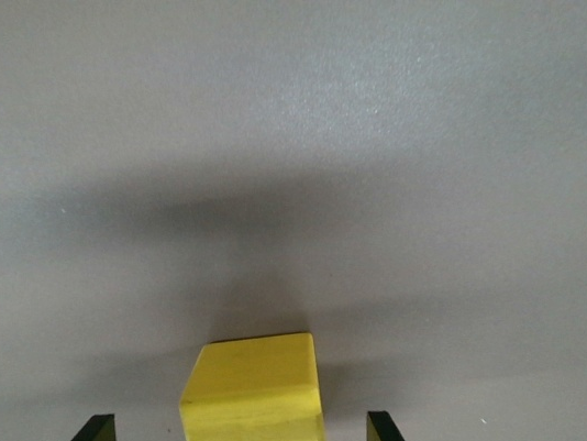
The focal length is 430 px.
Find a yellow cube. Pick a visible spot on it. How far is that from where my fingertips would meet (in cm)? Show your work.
Where the fingertips would meet: pixel (241, 420), depth ≈ 16.4 cm
Yellow cube: pixel (251, 400), depth ≈ 15.2 cm
Ahead = object depth - fingertip depth = 15.2 - 16.4 = -1.2 cm
Right of the fingertips ≈ 0.4 cm
Down from the fingertips ≈ -1.2 cm
Distance = √(ahead² + right² + down²) = √((-1.2)² + 0.4² + (-1.2)²) = 1.7 cm
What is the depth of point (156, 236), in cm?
18.7
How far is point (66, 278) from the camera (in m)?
0.194
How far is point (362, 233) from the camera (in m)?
0.182
